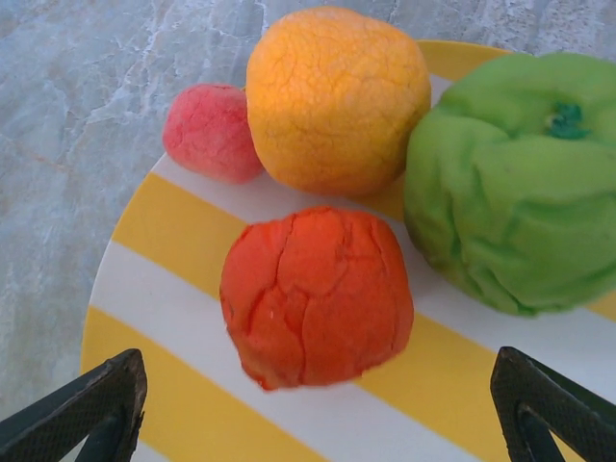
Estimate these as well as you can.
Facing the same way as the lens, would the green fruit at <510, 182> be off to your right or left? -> Right.
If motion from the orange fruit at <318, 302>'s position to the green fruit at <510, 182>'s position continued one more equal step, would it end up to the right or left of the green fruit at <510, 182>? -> Right.
